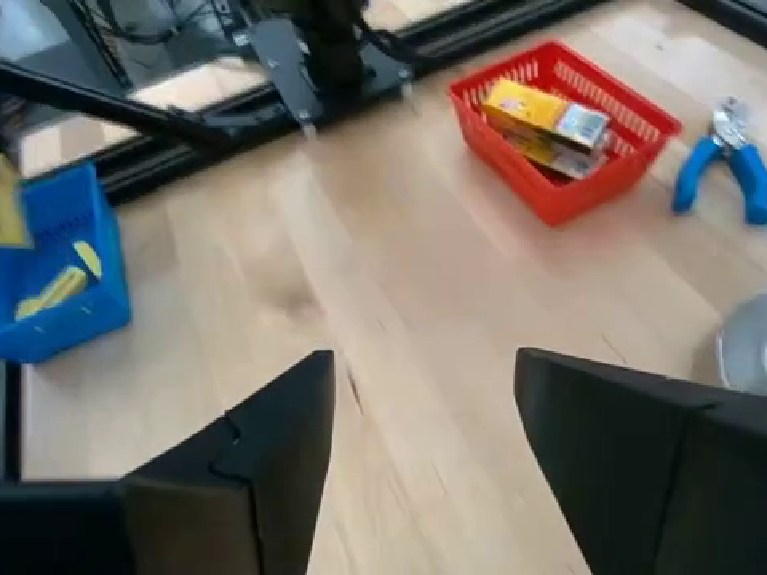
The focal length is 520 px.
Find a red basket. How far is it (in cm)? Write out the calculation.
Position in the image: (550, 66)
Edge pixels: (502, 63), (629, 189)
Span in the image = √((629 − 502)² + (189 − 63)²) = 179 px
True span ≈ 15.3 cm
Distance = focal length × true span ÷ span in the image = 520 × 15.3 ÷ 179 = 44.4 cm
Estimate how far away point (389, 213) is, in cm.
43.9
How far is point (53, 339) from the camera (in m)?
0.39
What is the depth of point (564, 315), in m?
0.36
